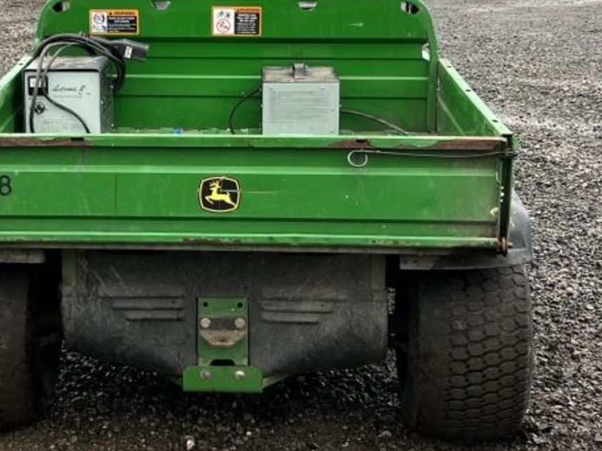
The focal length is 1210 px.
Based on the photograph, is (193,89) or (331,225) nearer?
(331,225)

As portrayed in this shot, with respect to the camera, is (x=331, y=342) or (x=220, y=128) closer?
(x=331, y=342)

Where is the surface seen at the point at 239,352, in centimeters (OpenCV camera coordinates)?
(-18, 37, 351)

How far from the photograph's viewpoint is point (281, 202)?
3232 mm

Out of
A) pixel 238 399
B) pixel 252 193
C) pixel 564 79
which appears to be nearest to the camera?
pixel 252 193

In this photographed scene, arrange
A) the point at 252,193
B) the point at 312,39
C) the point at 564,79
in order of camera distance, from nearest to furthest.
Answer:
the point at 252,193 < the point at 312,39 < the point at 564,79

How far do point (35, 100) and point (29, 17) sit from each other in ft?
30.1

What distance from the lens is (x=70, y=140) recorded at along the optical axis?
319 cm

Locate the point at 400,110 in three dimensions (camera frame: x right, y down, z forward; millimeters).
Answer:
(399, -463, 4895)

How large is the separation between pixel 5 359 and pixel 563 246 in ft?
10.2

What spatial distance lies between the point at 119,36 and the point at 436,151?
203cm

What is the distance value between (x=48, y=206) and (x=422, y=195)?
3.29 feet

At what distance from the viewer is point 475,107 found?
3886 mm

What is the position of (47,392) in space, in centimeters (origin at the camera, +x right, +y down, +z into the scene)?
(-81, 53, 383)

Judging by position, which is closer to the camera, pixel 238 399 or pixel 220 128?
pixel 238 399

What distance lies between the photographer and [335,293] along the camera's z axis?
139 inches

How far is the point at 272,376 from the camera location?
11.7 feet

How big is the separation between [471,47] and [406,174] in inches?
352

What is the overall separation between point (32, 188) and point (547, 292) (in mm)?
2657

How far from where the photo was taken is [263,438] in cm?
380

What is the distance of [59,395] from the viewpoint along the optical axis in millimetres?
4049

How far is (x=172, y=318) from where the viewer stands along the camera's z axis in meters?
3.52

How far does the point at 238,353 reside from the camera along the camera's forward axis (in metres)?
3.51
